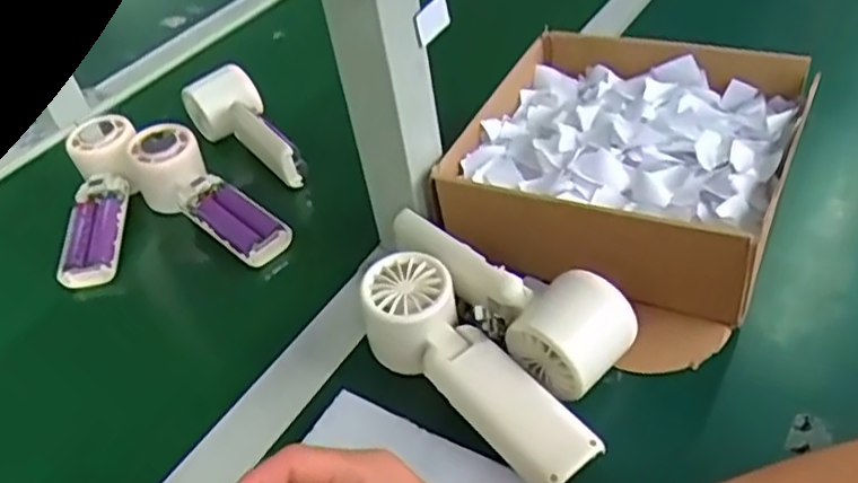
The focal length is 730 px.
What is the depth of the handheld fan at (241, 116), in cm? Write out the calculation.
Opposite edges: (213, 70), (293, 188)
Physical size: about 12.7 cm
Apparent size = sqrt((293 - 213)^2 + (188 - 70)^2) = 143 px
Distance from the camera = focal length * physical size / apparent size = 730 * 12.7 / 143 = 64.8 cm
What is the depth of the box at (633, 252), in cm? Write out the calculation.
Opposite edges: (431, 177), (788, 177)
Physical size: about 25.5 cm
Apparent size = 788 - 431 = 357 px
Distance from the camera = focal length * physical size / apparent size = 730 * 25.5 / 357 = 52.1 cm
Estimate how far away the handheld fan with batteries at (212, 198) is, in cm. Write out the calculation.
Opposite edges: (136, 133), (268, 263)
Physical size: about 14.6 cm
Apparent size = sqrt((268 - 136)^2 + (263 - 133)^2) = 185 px
Distance from the camera = focal length * physical size / apparent size = 730 * 14.6 / 185 = 57.6 cm
